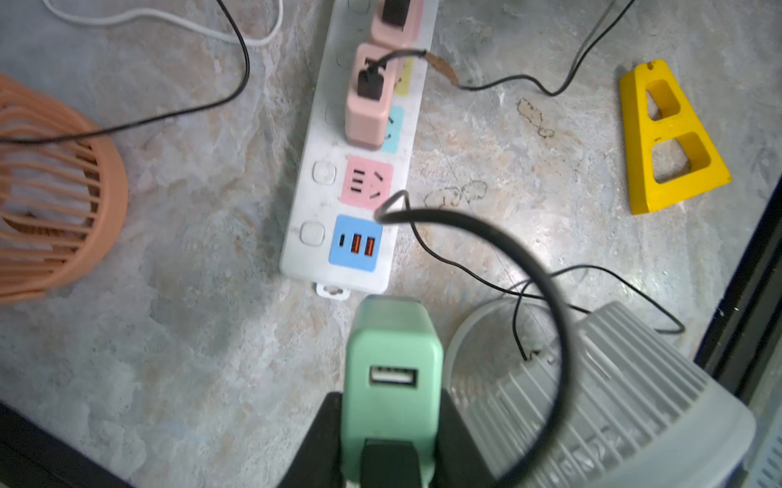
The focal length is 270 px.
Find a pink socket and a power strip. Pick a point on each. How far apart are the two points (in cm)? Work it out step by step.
Pink socket: pixel (367, 181), depth ≈ 19.8 cm
Power strip: pixel (314, 202), depth ≈ 19.2 cm
Gap across the image ≈ 4.0 cm
Depth gap = 19.8 − 19.2 = 0.6 cm
Straight-line distance = √(gap across the image² + depth gap²) = √(4.0² + 0.6²) = 4.0 cm
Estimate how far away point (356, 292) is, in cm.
22.1
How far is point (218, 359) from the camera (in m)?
0.207
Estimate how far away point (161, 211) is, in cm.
20.6
